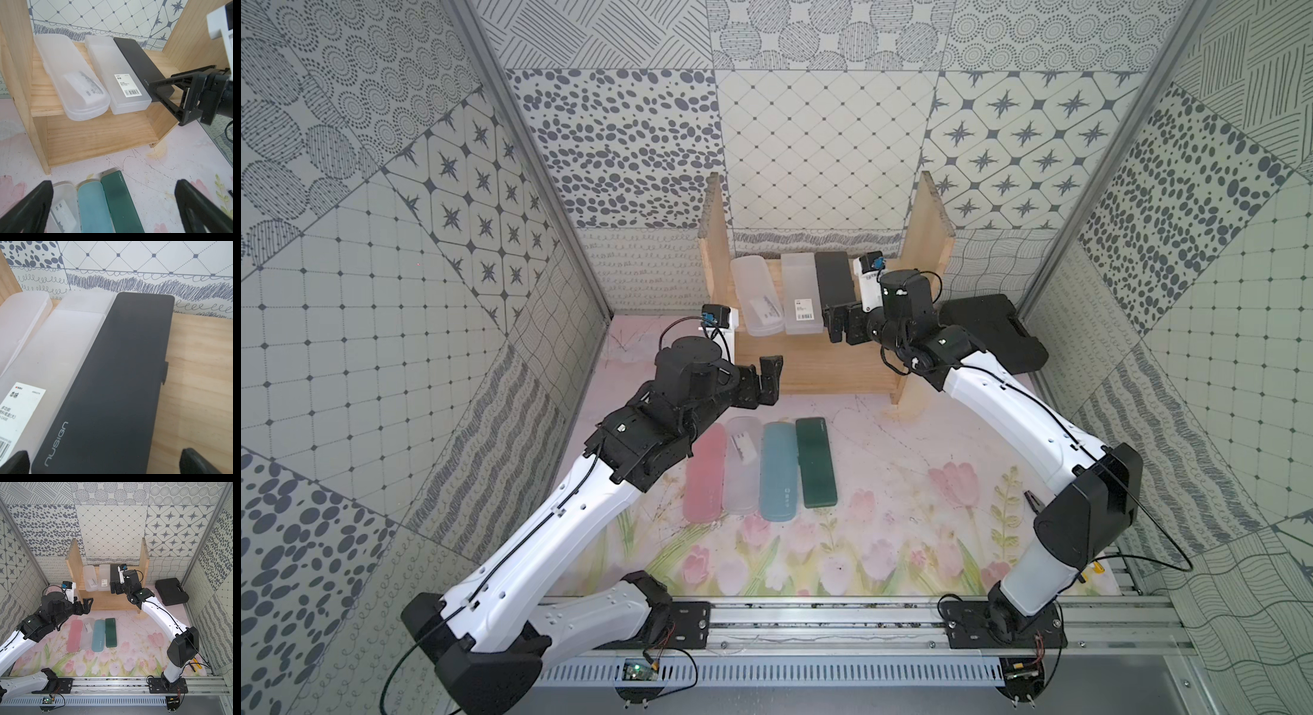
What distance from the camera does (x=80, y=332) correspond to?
0.169 metres

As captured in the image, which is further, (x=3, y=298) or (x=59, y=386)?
(x=3, y=298)

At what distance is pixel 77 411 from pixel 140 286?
309 mm

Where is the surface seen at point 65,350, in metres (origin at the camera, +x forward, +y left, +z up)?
(0.154, 0.050, 0.006)

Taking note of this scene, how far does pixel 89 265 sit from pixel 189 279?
0.678 feet

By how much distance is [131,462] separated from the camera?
9.4cm

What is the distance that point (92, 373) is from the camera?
0.443 feet

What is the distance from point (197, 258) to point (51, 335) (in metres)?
0.272

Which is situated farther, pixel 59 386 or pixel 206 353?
pixel 206 353

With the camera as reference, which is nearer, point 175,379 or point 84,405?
point 84,405

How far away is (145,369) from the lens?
0.134 meters

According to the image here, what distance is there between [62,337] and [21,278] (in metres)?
0.410

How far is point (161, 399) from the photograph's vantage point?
14.5cm

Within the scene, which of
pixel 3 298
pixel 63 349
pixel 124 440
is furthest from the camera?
pixel 3 298

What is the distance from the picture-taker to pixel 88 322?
178 millimetres

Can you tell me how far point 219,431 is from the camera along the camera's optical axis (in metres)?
0.127

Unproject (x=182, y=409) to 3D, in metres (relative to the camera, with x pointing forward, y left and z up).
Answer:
(0.139, -0.055, -0.041)

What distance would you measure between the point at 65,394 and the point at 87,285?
333 mm

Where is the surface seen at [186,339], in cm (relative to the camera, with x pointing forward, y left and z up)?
(18.7, -7.6, 1.8)

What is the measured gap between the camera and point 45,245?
1.190ft

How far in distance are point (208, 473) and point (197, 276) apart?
0.318m

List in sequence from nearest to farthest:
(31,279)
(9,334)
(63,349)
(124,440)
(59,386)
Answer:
1. (124,440)
2. (59,386)
3. (63,349)
4. (9,334)
5. (31,279)

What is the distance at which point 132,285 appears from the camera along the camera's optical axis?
14.23 inches
